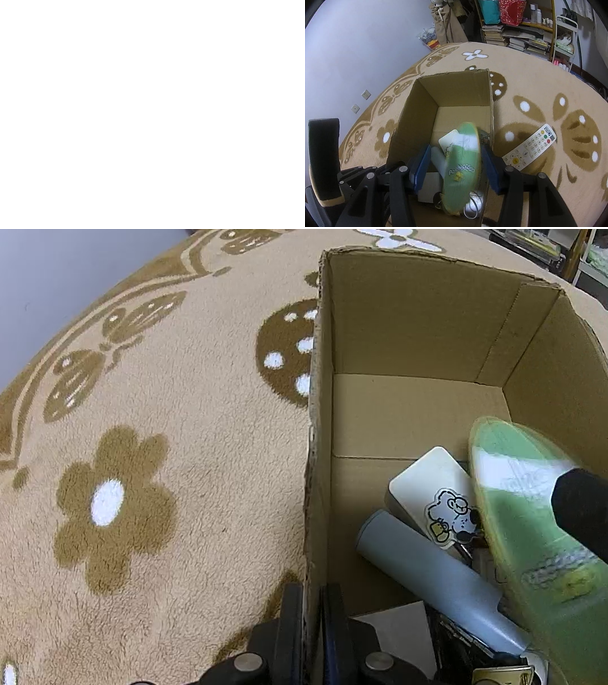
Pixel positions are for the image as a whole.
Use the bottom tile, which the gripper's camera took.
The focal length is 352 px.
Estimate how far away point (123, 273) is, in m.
0.859
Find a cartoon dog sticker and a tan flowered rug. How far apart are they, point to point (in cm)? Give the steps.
Cartoon dog sticker: at (450, 513), depth ~ 17.9 cm
Tan flowered rug: at (113, 497), depth ~ 22.2 cm
Difference in the image plane ~ 21.7 cm
Depth difference = 22.2 - 17.9 = 4.3 cm
Distance = sqrt(difference in the image plane**2 + depth difference**2) = sqrt(21.7**2 + 4.3**2) = 22.1 cm
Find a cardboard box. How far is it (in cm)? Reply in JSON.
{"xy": [430, 321], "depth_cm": 18.3}
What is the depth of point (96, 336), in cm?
30.8
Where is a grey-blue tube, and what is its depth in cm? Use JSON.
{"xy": [436, 582], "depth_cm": 16.0}
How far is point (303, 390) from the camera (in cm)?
24.0
